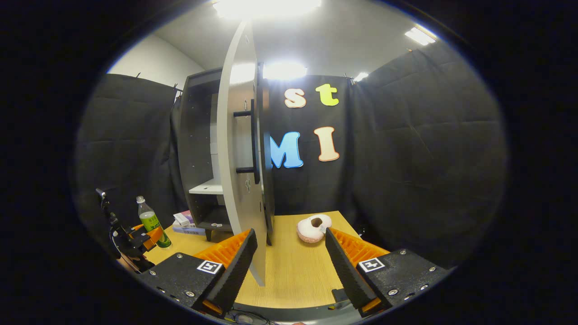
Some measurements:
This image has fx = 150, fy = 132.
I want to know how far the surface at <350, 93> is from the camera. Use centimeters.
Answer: roughly 107.2 cm
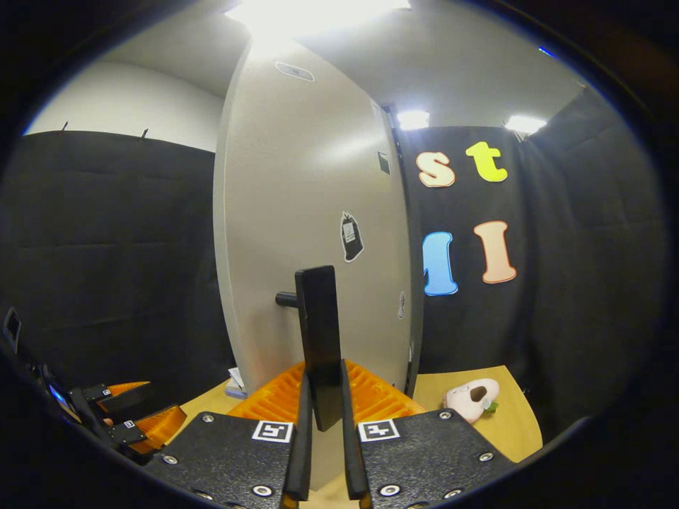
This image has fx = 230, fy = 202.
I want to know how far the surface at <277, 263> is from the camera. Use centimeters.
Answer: roughly 14.5 cm
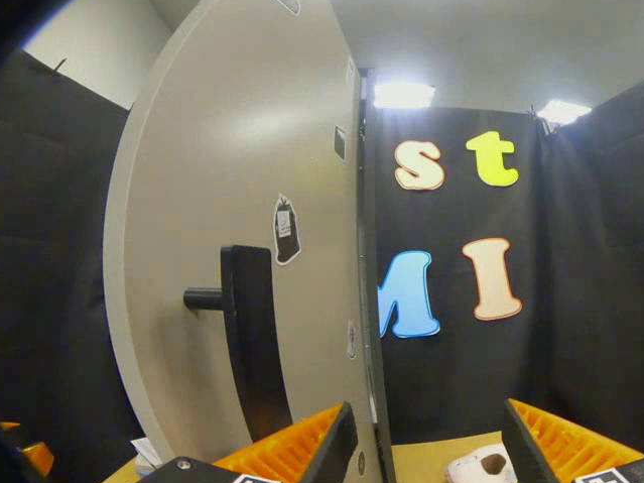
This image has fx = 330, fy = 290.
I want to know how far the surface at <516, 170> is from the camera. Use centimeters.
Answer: roughly 99.9 cm
